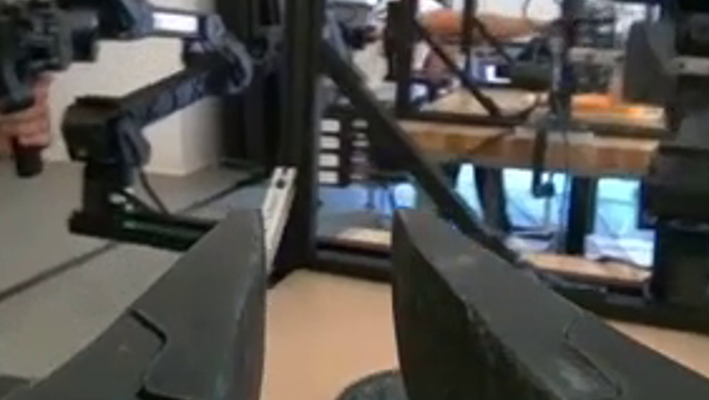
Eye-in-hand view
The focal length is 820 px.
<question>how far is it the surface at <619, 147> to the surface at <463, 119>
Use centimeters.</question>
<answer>Estimated: 35.1 cm.</answer>
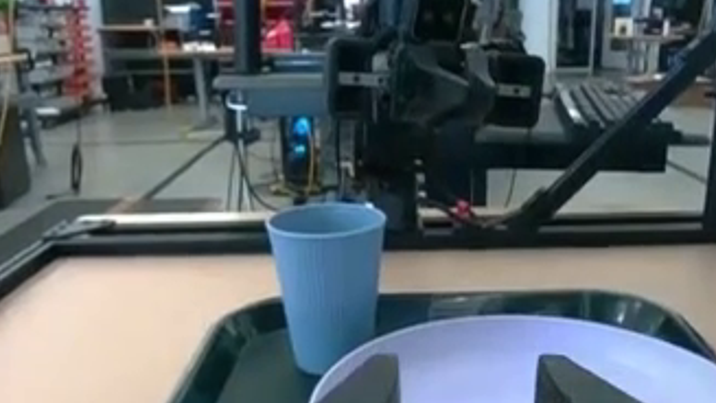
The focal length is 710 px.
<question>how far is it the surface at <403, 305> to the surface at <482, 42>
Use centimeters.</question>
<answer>Estimated: 24.0 cm.</answer>
